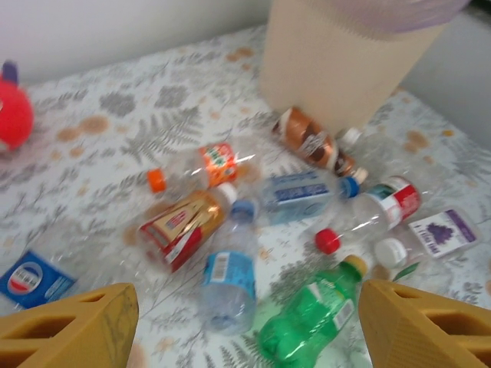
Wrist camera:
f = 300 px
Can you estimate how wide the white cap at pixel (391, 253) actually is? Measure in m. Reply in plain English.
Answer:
To fit around the white cap at pixel (391, 253), the fingers should spread 0.039 meters.
